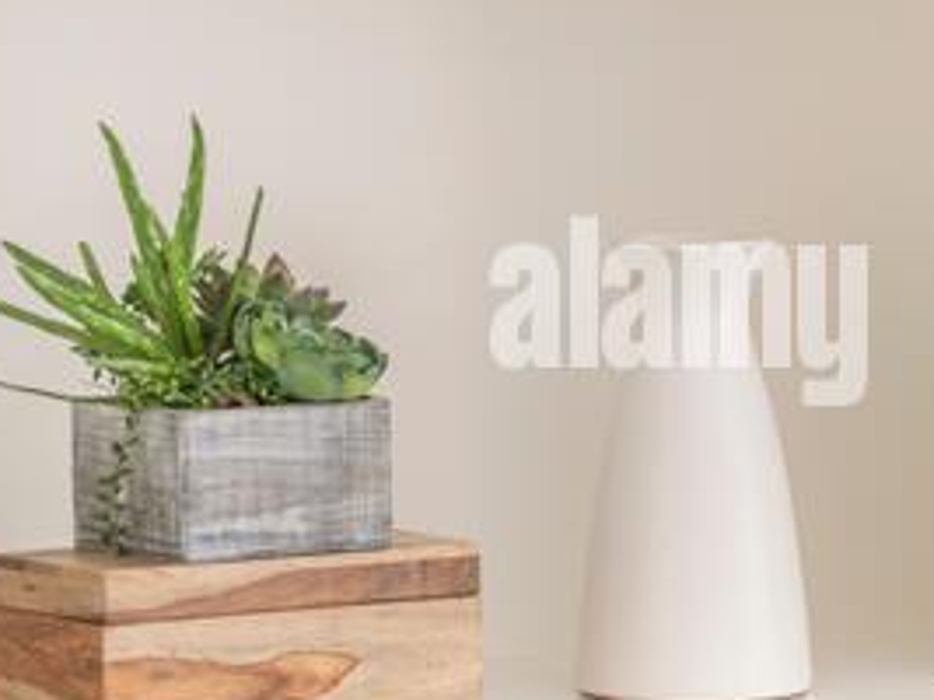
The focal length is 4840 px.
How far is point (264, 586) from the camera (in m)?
2.434
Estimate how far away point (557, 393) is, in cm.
278.1
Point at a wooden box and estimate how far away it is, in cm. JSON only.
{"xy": [232, 649], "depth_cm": 242.8}
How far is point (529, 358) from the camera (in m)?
2.764
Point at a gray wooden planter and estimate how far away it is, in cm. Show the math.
Pixel: (236, 481)
Edge pixels: (75, 481), (390, 477)
Size in the image = √((390 − 75)² + (481 − 477)²) = 315 px
Real size ≈ 16.0 cm
Distance = focal length × real size ÷ size in the image = 4840 × 16.0 ÷ 315 = 245.8 cm
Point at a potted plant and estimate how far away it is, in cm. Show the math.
Pixel: (211, 393)
Edge pixels: (103, 127), (337, 547)
Size in the image = √((337 − 103)² + (547 − 127)²) = 481 px
Real size ≈ 24.6 cm
Distance = focal length × real size ÷ size in the image = 4840 × 24.6 ÷ 481 = 247.5 cm
